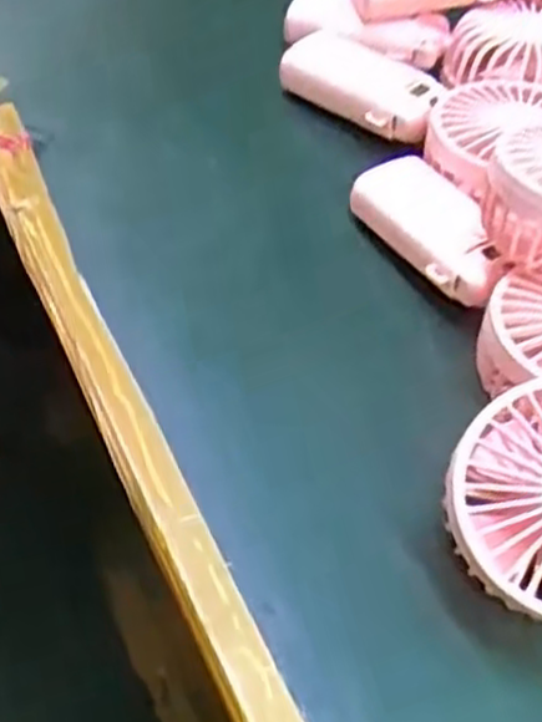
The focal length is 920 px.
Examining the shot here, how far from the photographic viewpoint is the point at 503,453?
33.9cm

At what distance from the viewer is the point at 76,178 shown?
18.84 inches

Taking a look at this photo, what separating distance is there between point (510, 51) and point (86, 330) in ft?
0.966

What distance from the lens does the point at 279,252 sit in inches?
18.58

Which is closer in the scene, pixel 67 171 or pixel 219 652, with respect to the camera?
pixel 219 652

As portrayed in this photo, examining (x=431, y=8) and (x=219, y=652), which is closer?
(x=219, y=652)

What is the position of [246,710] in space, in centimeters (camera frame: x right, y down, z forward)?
(-0.9, 12.1, 31.4)

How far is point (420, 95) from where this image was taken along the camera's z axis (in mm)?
521

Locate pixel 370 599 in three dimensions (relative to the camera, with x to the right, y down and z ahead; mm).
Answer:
(37, 90, 347)

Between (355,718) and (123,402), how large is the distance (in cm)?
16.0

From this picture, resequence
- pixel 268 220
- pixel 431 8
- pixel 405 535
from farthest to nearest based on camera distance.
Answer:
pixel 431 8, pixel 268 220, pixel 405 535

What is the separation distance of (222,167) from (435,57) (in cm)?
15.8

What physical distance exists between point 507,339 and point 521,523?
0.089 m

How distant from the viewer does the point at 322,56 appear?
52.3 centimetres

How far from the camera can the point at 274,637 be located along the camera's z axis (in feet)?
1.112

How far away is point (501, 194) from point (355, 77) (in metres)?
0.154

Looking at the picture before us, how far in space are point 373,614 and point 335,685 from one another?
1.24 inches

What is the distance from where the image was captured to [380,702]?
0.325 metres

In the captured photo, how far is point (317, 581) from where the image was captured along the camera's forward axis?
354mm

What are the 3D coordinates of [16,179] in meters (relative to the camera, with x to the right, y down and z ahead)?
(-0.132, -0.094, 0.474)

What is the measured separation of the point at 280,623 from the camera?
0.343m

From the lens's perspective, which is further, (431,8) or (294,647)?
(431,8)

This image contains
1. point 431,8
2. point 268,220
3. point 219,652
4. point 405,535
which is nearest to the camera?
point 219,652
